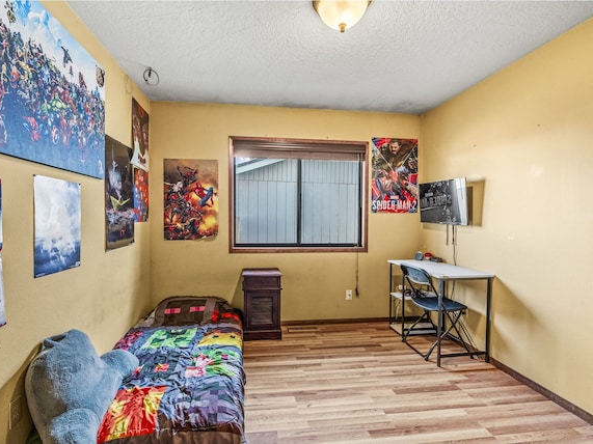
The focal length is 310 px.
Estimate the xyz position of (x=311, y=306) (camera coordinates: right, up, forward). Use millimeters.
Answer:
(174, -1055, 3845)

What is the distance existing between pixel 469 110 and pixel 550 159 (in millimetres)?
1084

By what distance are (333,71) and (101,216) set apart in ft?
7.52

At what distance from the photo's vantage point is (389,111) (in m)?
3.92

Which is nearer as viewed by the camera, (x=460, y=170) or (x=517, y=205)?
(x=517, y=205)

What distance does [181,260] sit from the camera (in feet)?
11.7

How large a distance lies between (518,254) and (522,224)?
0.26 m

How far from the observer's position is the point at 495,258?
2890 mm

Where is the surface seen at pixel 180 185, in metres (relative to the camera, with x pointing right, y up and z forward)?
(-1.36, 0.43, 3.53)

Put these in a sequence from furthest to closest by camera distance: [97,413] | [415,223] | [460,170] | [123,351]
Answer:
[415,223] → [460,170] → [123,351] → [97,413]

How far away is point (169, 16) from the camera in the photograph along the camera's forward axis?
6.50ft

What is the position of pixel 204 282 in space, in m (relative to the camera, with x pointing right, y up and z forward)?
(-1.10, -0.72, 3.62)

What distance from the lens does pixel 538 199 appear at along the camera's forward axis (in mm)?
2478

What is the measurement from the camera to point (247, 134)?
3654mm

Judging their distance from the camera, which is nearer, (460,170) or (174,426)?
(174,426)

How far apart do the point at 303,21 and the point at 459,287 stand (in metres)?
2.98

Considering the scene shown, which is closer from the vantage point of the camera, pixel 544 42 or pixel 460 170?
pixel 544 42

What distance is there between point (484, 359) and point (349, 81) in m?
2.94

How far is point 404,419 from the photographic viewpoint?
2097 millimetres

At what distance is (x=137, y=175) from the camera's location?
10.1 feet

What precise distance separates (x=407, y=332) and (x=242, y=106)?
3217 millimetres

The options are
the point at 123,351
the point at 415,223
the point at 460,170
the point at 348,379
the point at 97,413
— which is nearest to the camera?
the point at 97,413

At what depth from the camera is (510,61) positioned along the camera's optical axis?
8.79 ft
